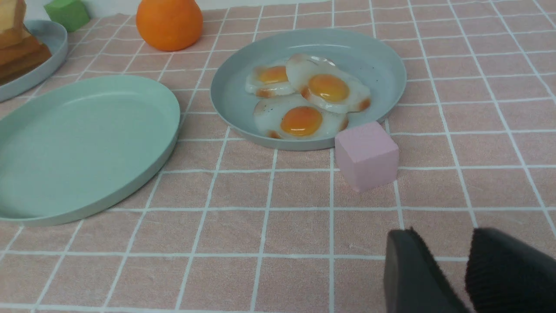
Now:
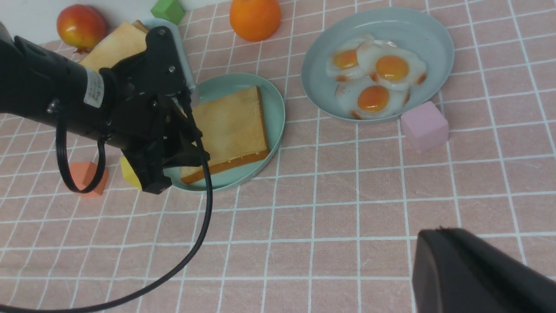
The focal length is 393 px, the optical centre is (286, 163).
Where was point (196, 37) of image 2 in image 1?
[94, 41]
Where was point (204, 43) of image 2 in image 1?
[101, 47]
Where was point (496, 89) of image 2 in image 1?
[458, 125]
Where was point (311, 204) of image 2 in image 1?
[188, 253]
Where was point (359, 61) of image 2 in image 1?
[289, 74]
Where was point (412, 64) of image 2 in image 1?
[354, 87]
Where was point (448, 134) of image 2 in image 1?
[396, 172]
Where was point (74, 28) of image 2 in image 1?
out of view
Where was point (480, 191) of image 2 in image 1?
[443, 251]
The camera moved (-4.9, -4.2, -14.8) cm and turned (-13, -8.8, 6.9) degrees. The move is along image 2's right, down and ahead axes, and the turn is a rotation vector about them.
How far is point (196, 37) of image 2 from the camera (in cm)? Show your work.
In image 1: (94, 41)
Lens distortion: small
Corrected for the turn = (94, 41) rotated by (13, 8.8, -6.9) degrees = (132, -32)
Parallax in y = -32 - 37 = -69 px
Pixels from centre = -32 - 163 = -195 px
Depth = (focal length * move down - pixels from centre * move ahead) / parallax = (393 * (-4.2) - (-195) * (-14.8)) / (-69) = (-1650.6 - 2886) / (-69) = -4536.6 / (-69) = 65.7 cm
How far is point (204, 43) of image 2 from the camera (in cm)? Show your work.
In image 1: (101, 47)
Lens distortion: small
Corrected for the turn = (101, 47) rotated by (13, 8.8, -6.9) degrees = (140, -26)
Parallax in y = -26 - 43 = -69 px
Pixels from centre = -26 - 163 = -189 px
Depth = (focal length * move down - pixels from centre * move ahead) / parallax = (393 * (-4.2) - (-189) * (-14.8)) / (-69) = (-1650.6 - 2797.2) / (-69) = -4447.8 / (-69) = 64.5 cm
